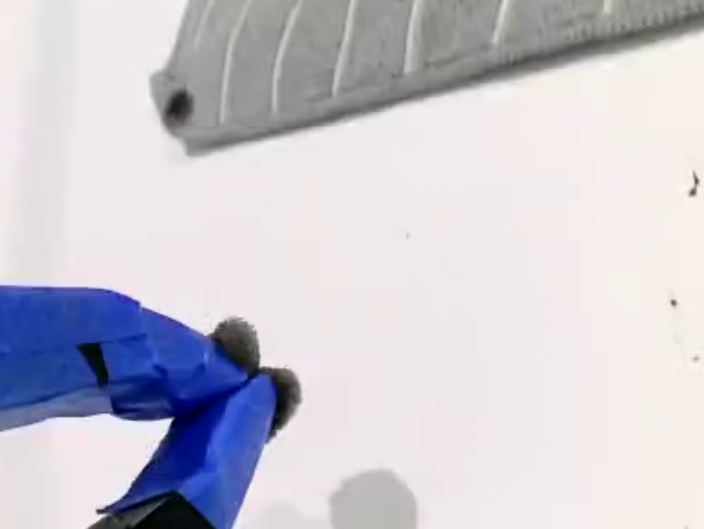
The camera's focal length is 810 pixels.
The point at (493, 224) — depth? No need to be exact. 17 centimetres.
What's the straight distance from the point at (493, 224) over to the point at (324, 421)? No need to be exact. 6 centimetres.
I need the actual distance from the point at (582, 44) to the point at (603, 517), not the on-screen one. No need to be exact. 10 centimetres.
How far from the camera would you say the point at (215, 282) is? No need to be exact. 23 centimetres.
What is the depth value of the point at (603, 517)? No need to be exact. 13 centimetres.
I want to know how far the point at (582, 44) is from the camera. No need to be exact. 17 centimetres.
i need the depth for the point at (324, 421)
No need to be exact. 18 centimetres.
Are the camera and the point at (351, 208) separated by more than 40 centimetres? No.
